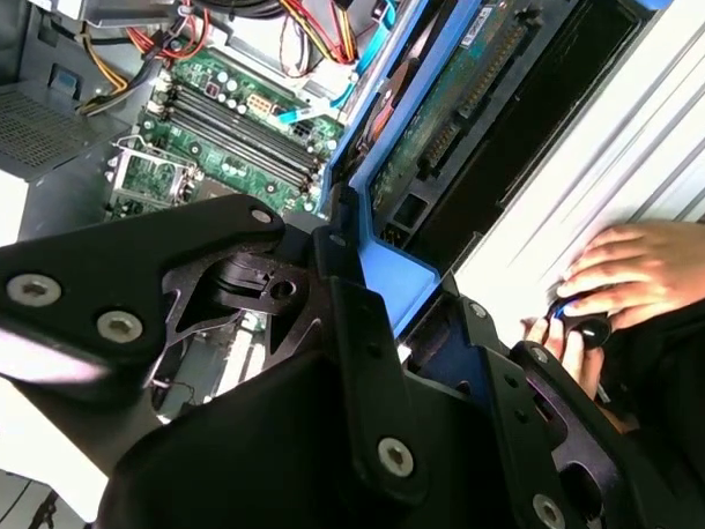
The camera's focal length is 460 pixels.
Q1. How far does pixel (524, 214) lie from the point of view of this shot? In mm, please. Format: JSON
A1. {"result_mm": 455}

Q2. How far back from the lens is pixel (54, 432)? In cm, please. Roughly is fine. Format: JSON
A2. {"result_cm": 6}

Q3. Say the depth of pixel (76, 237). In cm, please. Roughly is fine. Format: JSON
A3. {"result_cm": 8}

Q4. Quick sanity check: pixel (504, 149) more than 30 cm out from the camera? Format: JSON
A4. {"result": false}

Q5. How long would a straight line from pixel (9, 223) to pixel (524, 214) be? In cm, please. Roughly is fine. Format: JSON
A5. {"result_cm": 42}

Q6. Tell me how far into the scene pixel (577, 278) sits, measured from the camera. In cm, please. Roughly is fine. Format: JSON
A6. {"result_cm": 46}

